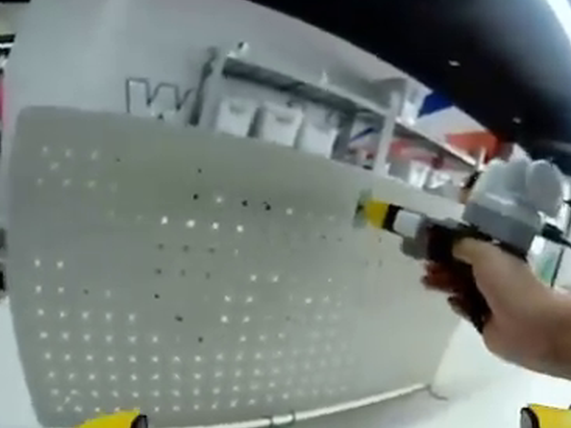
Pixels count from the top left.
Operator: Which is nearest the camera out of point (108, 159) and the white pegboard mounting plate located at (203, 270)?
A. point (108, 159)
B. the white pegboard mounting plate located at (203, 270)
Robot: A. point (108, 159)
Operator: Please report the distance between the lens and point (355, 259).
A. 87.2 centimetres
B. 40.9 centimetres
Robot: B. 40.9 centimetres
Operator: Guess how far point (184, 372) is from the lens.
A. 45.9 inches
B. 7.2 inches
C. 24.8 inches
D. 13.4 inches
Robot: D. 13.4 inches
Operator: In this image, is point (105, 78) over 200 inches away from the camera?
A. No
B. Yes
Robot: A. No
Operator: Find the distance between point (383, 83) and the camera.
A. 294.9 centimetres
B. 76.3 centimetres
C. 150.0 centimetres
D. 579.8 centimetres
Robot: A. 294.9 centimetres
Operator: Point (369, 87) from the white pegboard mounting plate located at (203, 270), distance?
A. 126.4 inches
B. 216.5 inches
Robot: A. 126.4 inches
